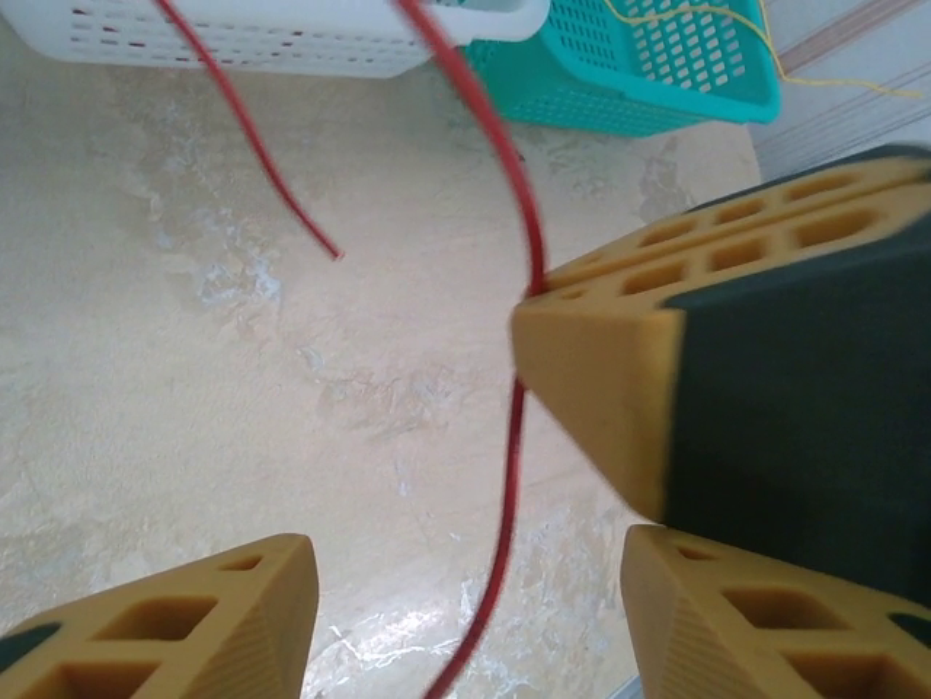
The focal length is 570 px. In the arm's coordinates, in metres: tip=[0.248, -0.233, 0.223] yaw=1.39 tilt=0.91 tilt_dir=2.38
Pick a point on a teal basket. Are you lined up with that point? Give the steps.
Teal basket: pixel (592, 72)
Going straight down, the gripper lands at: (203, 518)
Gap right in the image ≈ 0.149 m
Gap up in the image ≈ 0.235 m
Image right, in the arm's axes = (cos(yaw), sin(yaw)) = (cos(1.39), sin(1.39)) = (0.180, 0.984)
Image up, in the arm's axes = (-sin(yaw), cos(yaw)) = (-0.984, 0.180)
Move = gap right × image right + gap up × image up = 0.149 × (0.180, 0.984) + 0.235 × (-0.984, 0.180) = (-0.204, 0.189) m
New position = tip + move = (0.248, -0.233) + (-0.204, 0.189) = (0.044, -0.044) m
Distance to move = √((-0.204)² + 0.189²) = 0.278 m
Lined up (within 0.02 m)? 0.278 ≥ 0.02, so no
